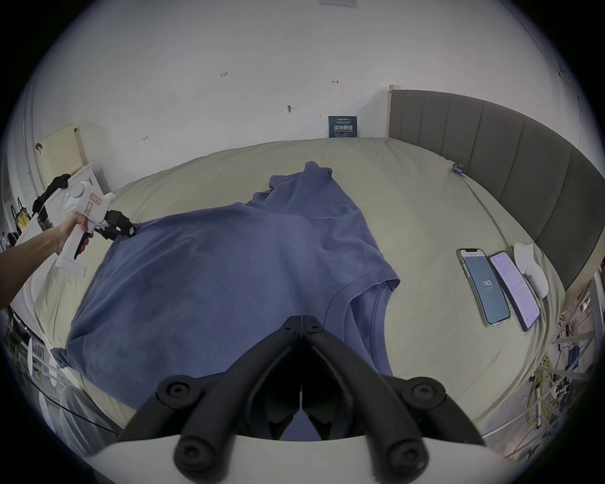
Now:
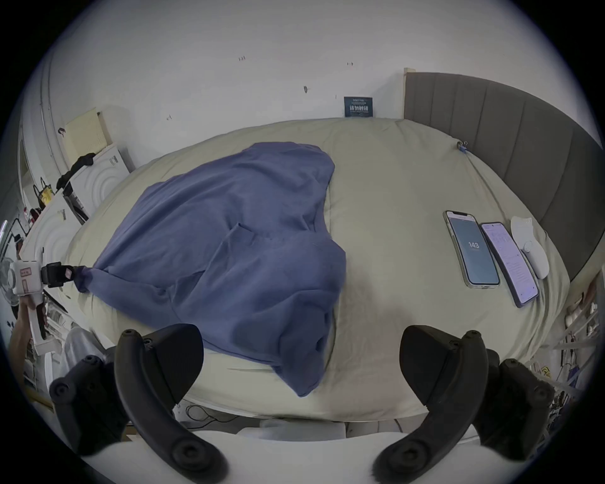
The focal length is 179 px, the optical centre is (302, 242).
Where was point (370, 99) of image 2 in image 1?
[354, 118]
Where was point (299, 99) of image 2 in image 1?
[282, 118]
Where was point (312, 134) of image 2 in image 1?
[303, 160]
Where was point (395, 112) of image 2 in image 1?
[380, 130]
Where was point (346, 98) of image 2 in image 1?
[330, 118]
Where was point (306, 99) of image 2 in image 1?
[289, 118]
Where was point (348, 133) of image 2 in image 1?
[341, 158]
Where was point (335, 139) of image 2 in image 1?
[330, 166]
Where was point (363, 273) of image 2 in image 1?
[399, 339]
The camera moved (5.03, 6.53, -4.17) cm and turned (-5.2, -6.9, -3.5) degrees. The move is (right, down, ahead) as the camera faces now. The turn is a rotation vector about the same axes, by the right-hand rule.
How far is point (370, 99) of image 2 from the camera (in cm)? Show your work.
Same point in image 1: (354, 118)
Lens distortion: too large to triangulate
Estimated depth ≈ 80.5 cm
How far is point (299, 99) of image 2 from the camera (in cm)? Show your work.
Same point in image 1: (282, 118)
Lens distortion: too large to triangulate
Estimated depth ≈ 84.4 cm
